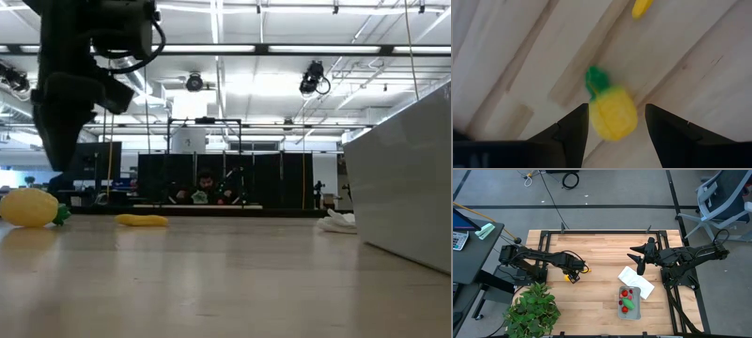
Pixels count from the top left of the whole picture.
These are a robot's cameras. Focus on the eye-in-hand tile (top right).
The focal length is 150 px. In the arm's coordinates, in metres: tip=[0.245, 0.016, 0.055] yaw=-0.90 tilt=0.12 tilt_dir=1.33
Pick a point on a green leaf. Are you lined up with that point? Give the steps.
Green leaf: at (597, 80)
Spot straight below the gripper: (617, 96)
Gap right in the image ≈ -0.019 m
Gap up in the image ≈ 0.013 m
Image right, in the arm's axes = (cos(yaw), sin(yaw)) = (cos(-0.90), sin(-0.90)) = (0.622, -0.783)
Image up, in the arm's axes = (-sin(yaw), cos(yaw)) = (0.783, 0.622)
Move = gap right × image right + gap up × image up = -0.019 × (0.622, -0.783) + 0.013 × (0.783, 0.622) = (-0.002, 0.023) m
Target = tip + move = (0.245, 0.016) + (-0.002, 0.023) = (0.243, 0.039) m
Length of the move = √((-0.002)² + 0.023²) = 0.023 m
Lined up (within 0.02 m)? 0.023 ≥ 0.02, so no
